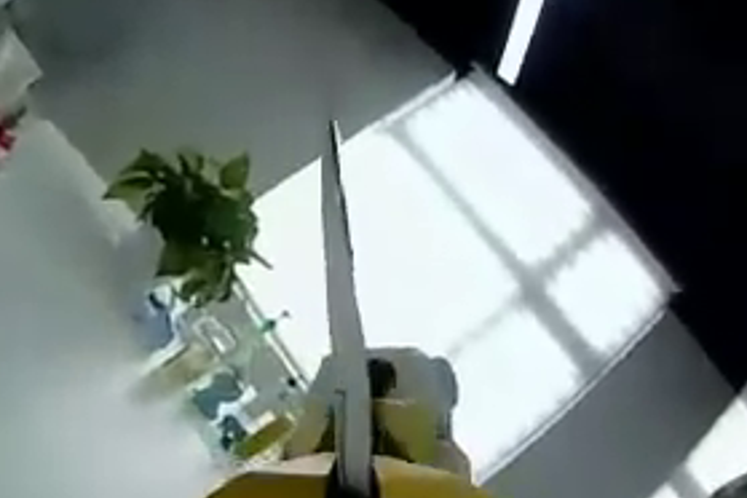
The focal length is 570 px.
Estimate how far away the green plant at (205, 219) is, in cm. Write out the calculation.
True span ≈ 29.9 cm
Opposite edges: (163, 157), (237, 265)
Span in the image = √((237 − 163)² + (265 − 157)²) = 131 px
Distance from the camera = focal length × true span ÷ span in the image = 570 × 29.9 ÷ 131 = 130.1 cm
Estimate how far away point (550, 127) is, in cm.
297.7
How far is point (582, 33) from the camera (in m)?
2.502
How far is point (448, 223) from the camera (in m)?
2.772
